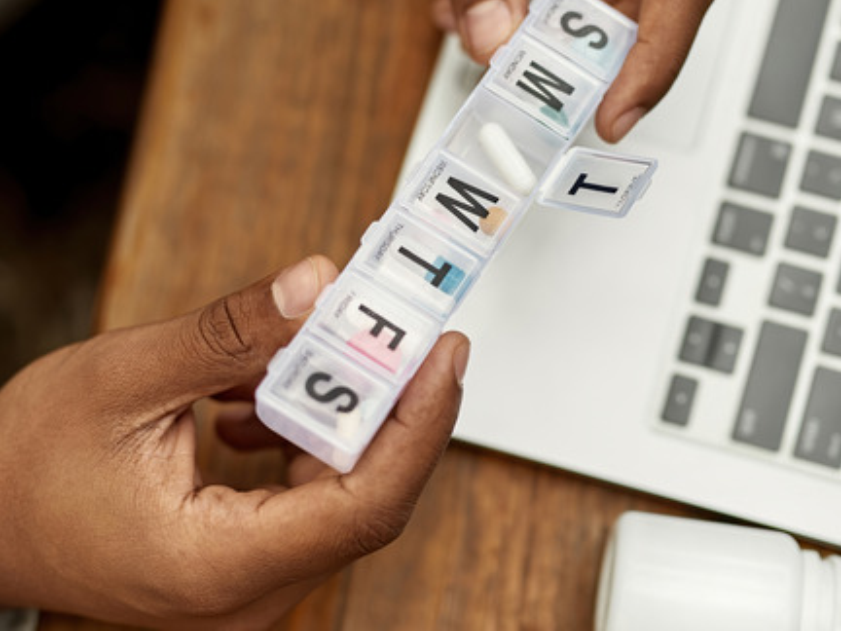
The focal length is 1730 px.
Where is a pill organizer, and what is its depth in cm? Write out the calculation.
Position in the image: (456, 222)
Edges: (292, 441), (616, 12)
Apparent span = √((616 − 292)² + (441 − 12)²) = 538 px
Physical span ≈ 15.0 cm
Distance from the camera = focal length × physical span / apparent span = 1730 × 15.0 / 538 = 48.2 cm
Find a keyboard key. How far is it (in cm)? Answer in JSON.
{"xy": [804, 0], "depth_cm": 59.3}
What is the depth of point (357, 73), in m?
0.605
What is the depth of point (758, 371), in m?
0.558
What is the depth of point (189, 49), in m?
0.603
